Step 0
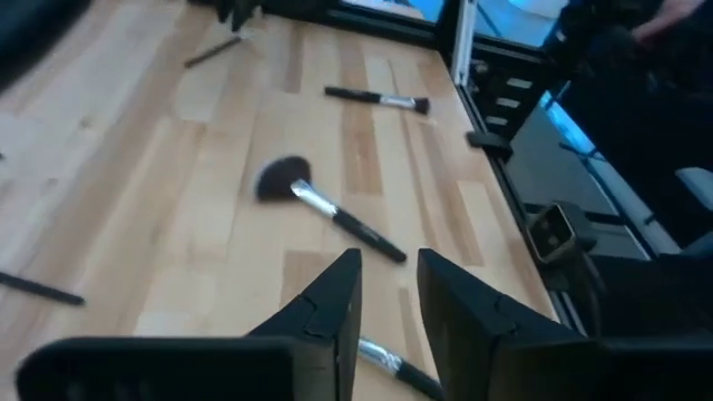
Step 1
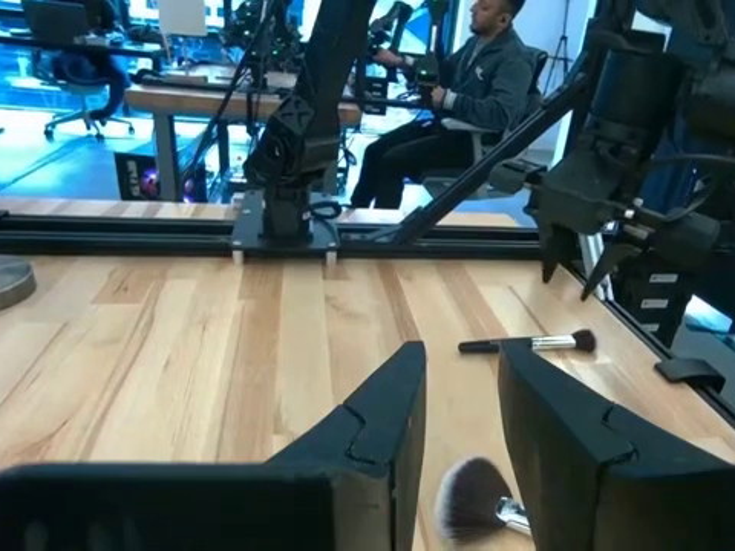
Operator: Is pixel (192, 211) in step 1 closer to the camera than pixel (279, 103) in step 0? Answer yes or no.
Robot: no
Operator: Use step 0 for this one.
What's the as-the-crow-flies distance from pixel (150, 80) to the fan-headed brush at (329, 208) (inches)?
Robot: 10.0
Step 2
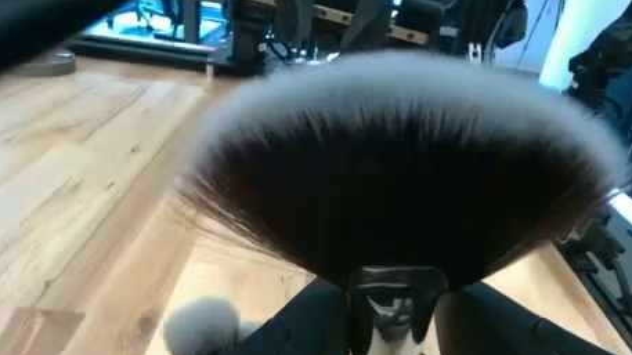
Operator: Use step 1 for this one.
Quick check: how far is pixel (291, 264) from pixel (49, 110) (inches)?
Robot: 164.0
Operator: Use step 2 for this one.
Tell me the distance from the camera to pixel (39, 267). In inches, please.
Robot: 12.4
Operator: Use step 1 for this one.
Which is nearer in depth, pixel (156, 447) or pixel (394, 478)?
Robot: pixel (394, 478)
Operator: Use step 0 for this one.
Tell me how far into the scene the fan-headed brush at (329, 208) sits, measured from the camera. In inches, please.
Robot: 12.4
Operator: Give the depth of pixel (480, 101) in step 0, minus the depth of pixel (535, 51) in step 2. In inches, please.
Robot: -148.3
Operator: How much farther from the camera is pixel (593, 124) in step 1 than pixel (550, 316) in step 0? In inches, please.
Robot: 2.1
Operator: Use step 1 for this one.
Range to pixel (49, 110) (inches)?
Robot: 154.1
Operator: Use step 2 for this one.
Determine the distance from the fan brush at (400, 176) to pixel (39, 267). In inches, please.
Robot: 12.6
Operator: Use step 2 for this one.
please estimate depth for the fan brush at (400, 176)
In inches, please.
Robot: 3.0
